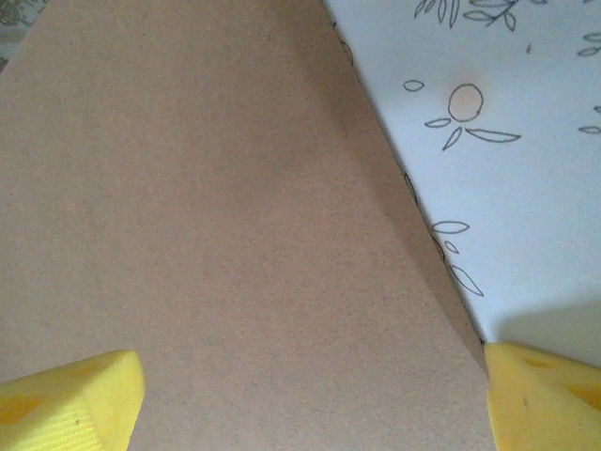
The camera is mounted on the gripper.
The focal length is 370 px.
the surface at (548, 271) observed depth: 0.076m
more distant: the surface at (388, 22) or the surface at (559, 390): The surface at (388, 22)
distance camera to the surface at (277, 83): 0.130m
